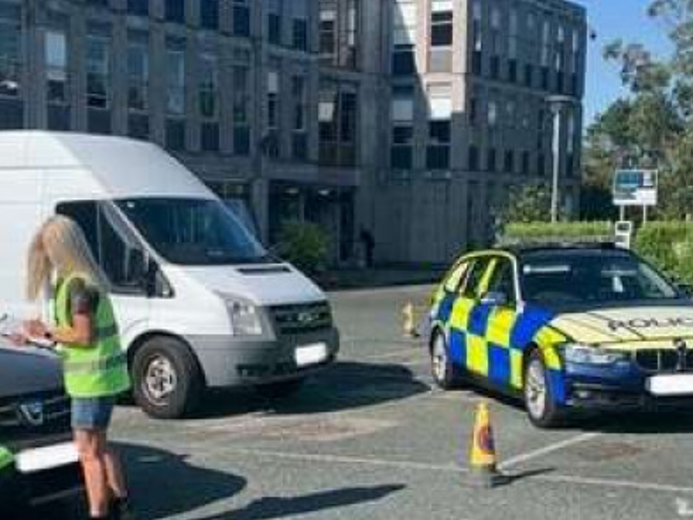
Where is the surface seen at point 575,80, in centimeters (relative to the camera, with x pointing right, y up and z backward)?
(1173, 918, -6385)

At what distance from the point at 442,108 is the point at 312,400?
140ft

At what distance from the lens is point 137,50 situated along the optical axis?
123 ft

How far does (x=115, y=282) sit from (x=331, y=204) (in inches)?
1470

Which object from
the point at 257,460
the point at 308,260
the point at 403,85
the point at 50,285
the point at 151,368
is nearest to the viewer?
the point at 50,285

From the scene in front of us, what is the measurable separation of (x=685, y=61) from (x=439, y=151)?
1229cm

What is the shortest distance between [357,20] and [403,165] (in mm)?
7152

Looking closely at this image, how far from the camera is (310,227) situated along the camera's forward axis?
37300 millimetres

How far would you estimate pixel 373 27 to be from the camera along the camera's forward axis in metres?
50.1

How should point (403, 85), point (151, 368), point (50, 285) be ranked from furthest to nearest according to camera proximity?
point (403, 85)
point (151, 368)
point (50, 285)

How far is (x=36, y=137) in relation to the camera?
39.3ft

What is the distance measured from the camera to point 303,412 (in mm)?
11264

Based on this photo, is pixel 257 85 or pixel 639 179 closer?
pixel 639 179

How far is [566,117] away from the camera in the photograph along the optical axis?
195 feet

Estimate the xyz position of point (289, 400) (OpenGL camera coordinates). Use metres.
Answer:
(-0.56, -1.37, -12.06)

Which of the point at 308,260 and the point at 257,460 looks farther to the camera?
the point at 308,260

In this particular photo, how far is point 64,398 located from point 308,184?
39348 millimetres

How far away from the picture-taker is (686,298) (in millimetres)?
10775

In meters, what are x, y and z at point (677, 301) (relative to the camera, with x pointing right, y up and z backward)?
(2.82, -0.35, -10.55)

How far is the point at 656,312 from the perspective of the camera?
9.97 meters

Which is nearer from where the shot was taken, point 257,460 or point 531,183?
point 257,460

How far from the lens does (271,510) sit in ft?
23.8

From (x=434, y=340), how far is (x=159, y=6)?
27.7m
